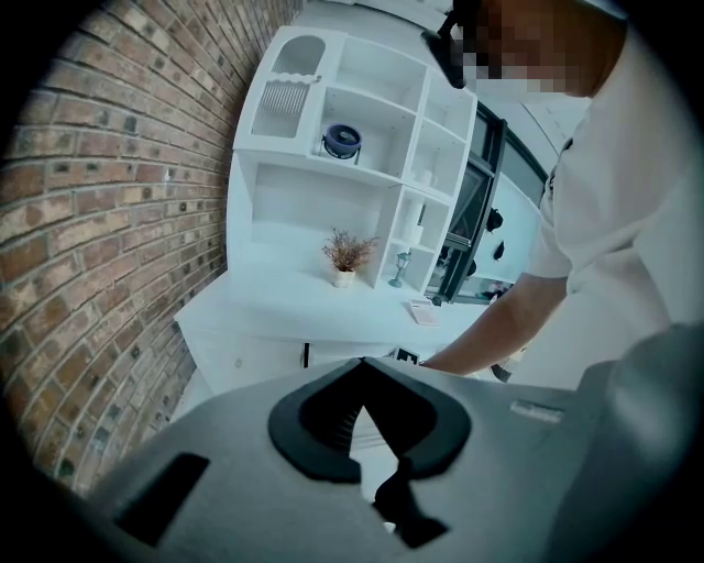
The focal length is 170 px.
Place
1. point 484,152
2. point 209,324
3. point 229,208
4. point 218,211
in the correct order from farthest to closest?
point 484,152
point 218,211
point 229,208
point 209,324

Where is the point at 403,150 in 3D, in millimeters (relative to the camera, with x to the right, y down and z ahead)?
(214, -580, 617)

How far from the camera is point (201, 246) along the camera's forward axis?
0.58 metres

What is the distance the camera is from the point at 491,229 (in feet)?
5.01

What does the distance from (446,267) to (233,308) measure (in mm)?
1994

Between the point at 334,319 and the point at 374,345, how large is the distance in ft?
0.51

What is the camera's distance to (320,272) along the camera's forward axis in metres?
0.85

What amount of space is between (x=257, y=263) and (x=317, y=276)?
12.52 inches

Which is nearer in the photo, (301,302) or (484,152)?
(301,302)

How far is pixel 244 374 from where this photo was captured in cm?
45.9

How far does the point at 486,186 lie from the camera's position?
128.8cm

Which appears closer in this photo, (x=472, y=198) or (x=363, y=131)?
(x=363, y=131)

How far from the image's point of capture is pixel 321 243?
3.066 feet

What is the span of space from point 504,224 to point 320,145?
7.180 ft

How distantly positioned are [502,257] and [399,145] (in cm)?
210.7

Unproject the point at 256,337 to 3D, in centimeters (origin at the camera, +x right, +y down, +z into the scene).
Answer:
(-26.4, 15.5, 39.5)

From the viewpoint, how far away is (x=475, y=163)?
1152 mm

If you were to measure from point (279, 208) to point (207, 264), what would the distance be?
470 millimetres

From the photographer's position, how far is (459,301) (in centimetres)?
192.6

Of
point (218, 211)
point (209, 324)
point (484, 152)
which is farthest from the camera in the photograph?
point (484, 152)

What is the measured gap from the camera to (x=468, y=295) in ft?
6.75

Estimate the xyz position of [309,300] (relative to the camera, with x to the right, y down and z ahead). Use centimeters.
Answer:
(-17.0, 8.0, 60.3)

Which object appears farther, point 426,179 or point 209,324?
point 426,179
